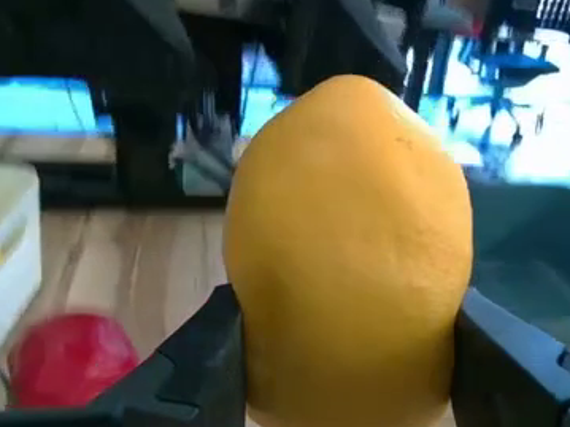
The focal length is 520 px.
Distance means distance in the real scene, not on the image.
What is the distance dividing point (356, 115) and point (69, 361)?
21.4 cm

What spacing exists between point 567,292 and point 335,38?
14.49 inches

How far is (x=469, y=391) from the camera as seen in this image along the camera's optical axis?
0.089 metres

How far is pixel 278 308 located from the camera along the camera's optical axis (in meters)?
0.088

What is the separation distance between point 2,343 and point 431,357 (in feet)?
1.052

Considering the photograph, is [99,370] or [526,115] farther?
[526,115]

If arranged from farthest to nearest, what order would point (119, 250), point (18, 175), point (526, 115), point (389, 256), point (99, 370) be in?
point (526, 115), point (119, 250), point (18, 175), point (99, 370), point (389, 256)

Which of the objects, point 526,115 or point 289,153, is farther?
point 526,115

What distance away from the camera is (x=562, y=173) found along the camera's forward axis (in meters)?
2.871

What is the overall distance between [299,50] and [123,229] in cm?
33.9

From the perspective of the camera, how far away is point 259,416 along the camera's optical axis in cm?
9.6

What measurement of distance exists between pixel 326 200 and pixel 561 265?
0.409 meters

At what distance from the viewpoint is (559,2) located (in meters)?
1.999

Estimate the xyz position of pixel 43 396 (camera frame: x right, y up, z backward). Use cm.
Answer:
(-11.1, -8.4, -24.1)

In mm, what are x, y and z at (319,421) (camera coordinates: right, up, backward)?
(6, -37, -91)

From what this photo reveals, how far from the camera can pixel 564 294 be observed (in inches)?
16.16

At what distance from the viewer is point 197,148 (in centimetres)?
52.6

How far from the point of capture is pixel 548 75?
3.210 metres

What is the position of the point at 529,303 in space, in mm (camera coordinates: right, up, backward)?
(196, -72, -400)

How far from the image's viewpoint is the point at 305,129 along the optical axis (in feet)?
0.296

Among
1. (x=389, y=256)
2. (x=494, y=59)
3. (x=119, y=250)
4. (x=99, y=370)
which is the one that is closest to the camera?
(x=389, y=256)

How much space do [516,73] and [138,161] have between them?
3227 millimetres

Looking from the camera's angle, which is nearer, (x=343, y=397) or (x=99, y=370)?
(x=343, y=397)
